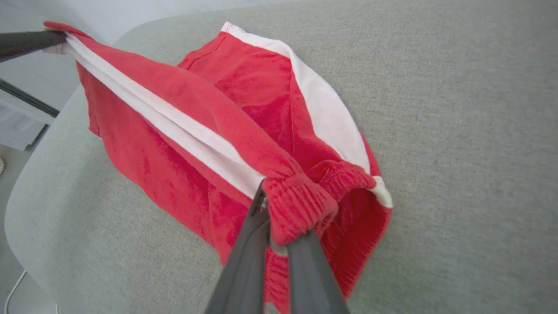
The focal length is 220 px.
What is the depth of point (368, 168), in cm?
14.7
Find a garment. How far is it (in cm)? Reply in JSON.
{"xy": [229, 120], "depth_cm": 12.2}
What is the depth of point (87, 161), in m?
0.26
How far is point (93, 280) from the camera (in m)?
0.20
